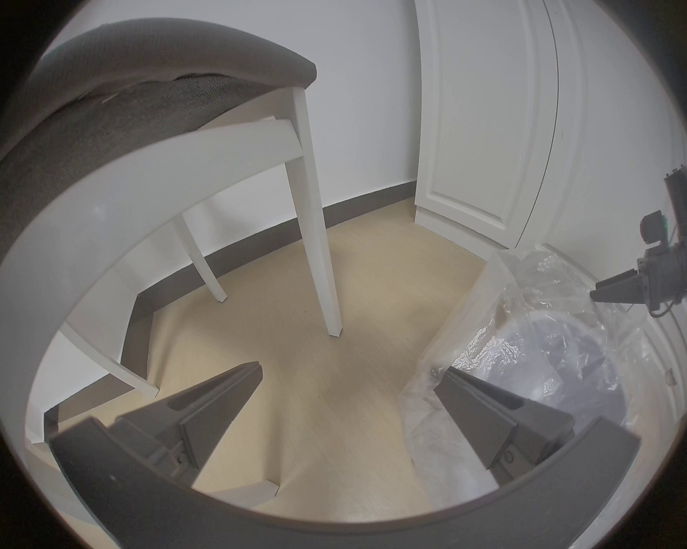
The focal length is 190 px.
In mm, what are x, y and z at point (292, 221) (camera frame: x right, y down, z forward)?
(-185, -195, 649)

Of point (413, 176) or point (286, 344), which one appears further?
point (413, 176)

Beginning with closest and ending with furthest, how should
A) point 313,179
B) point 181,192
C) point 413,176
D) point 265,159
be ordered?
point 181,192 < point 265,159 < point 313,179 < point 413,176

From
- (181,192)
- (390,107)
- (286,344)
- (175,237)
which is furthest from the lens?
(390,107)

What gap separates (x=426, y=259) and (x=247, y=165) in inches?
22.40

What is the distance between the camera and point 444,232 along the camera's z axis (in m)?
0.637

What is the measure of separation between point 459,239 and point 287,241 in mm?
635

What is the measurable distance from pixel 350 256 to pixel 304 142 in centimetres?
45.9

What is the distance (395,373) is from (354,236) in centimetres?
50.8

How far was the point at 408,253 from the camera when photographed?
1.948ft

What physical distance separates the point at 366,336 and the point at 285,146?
36.9 cm

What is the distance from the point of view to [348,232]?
2.374 feet

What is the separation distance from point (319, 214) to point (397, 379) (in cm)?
31.9

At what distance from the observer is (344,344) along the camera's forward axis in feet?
1.252

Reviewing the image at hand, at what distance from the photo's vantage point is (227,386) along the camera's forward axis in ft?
0.207

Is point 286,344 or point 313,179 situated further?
point 286,344

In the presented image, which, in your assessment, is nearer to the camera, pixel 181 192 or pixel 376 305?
pixel 181 192

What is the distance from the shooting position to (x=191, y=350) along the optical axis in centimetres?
37.8

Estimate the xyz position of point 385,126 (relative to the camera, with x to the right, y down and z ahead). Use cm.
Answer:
(17.5, -61.2, 62.2)

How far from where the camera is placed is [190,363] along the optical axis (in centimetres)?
35.1

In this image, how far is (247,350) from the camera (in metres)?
0.381

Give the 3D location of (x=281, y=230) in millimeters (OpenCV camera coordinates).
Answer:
(-222, -161, 642)

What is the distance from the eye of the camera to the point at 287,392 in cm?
31.1
